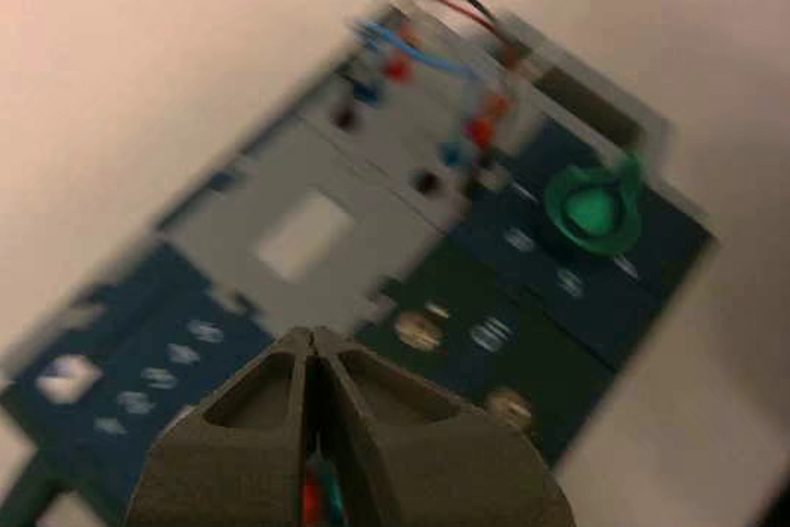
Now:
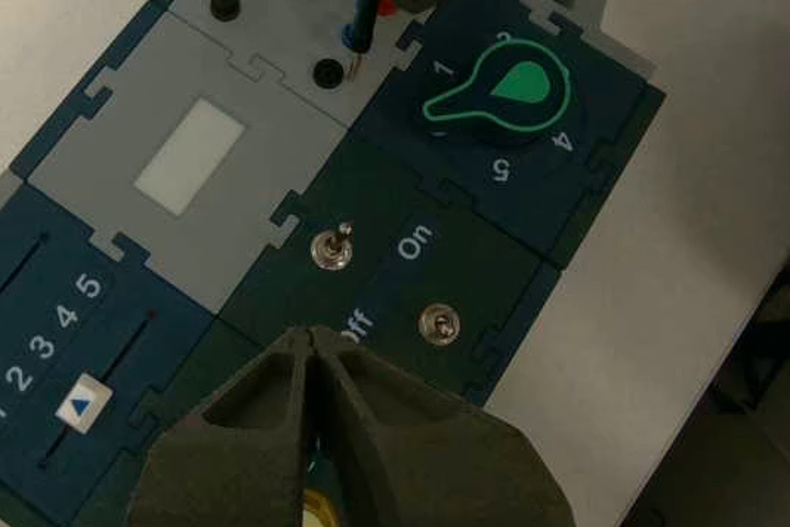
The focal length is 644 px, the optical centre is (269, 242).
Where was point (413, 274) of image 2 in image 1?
[490, 362]
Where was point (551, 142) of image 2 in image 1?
[616, 266]
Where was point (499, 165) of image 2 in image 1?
[570, 279]
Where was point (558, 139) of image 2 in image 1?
[623, 264]
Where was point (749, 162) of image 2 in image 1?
out of view
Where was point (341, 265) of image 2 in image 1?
[429, 347]
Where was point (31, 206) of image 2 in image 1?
[167, 259]
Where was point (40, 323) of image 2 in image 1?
[163, 357]
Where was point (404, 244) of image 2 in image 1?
[481, 334]
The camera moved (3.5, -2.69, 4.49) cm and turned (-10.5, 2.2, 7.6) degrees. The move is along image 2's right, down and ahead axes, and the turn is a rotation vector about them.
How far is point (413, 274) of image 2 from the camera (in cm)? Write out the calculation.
In image 1: (490, 362)
Lens distortion: small
Corrected for the turn = (490, 362) rotated by (10.5, -2.2, -7.6) degrees = (466, 214)
Parallax in y = 214 − 274 = -60 px
Pixels from centre = 214 − 242 = -28 px
Depth = (focal length × move down − pixels from centre × move ahead) ÷ parallax = (644 × (-2.69) − (-28) × 4.49) ÷ (-60) = (-1732.36 − (-125.72)) ÷ (-60) = -1606.64 ÷ (-60) = 26.8 cm
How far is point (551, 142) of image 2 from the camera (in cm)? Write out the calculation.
In image 1: (616, 266)
Lens distortion: small
Corrected for the turn = (616, 266) rotated by (10.5, -2.2, -7.6) degrees = (582, 104)
Parallax in y = 104 − 142 = -38 px
Pixels from centre = 104 − 242 = -138 px
Depth = (focal length × move down − pixels from centre × move ahead) ÷ parallax = (644 × (-2.69) − (-138) × 4.49) ÷ (-38) = (-1732.36 − (-619.62)) ÷ (-38) = -1112.74 ÷ (-38) = 29.3 cm
